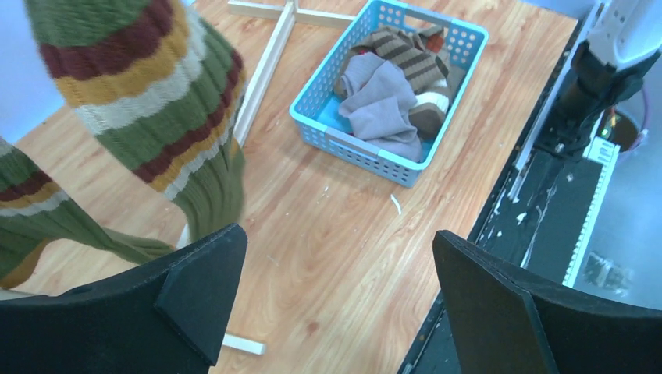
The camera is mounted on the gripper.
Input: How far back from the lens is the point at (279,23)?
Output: 24.4 in.
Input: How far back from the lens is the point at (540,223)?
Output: 18.9 in.
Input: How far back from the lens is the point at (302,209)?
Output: 19.7 in.
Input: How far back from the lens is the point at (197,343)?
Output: 4.1 in.
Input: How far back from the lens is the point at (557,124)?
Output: 21.5 in.
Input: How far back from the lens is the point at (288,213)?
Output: 19.6 in.
